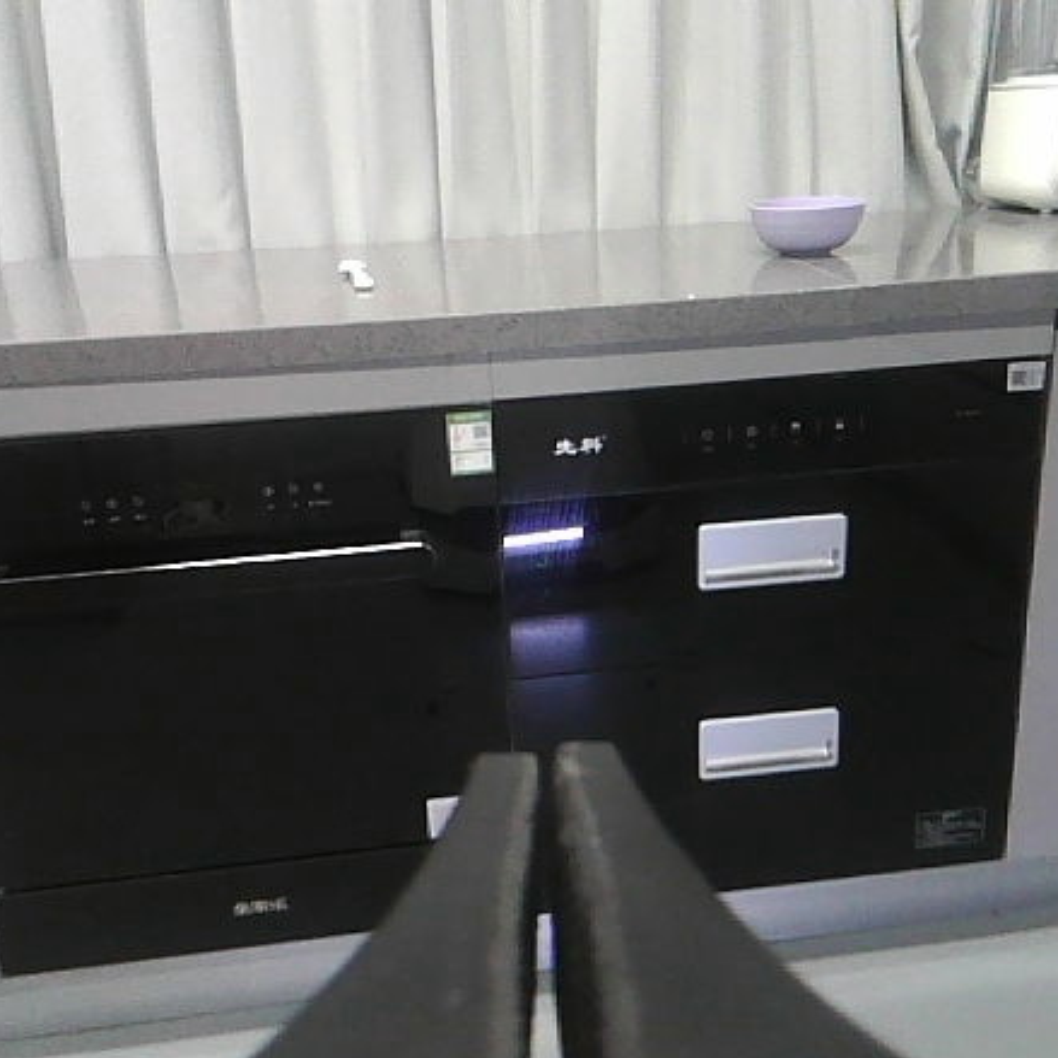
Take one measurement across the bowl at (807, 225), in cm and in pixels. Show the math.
True size ~ 11.2 cm
Opposite edges: (755, 225), (856, 225)
Size in the image = 856 - 755 = 101 px
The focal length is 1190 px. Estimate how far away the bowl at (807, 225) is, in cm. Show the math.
Distance from the camera = focal length * true size / size in the image = 1190 * 11.2 / 101 = 132.0 cm
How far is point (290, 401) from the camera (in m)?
1.16
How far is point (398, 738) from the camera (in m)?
1.29
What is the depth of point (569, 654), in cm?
129.5
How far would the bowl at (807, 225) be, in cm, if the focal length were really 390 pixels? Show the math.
Distance from the camera = focal length * true size / size in the image = 390 * 11.2 / 101 = 43.2 cm
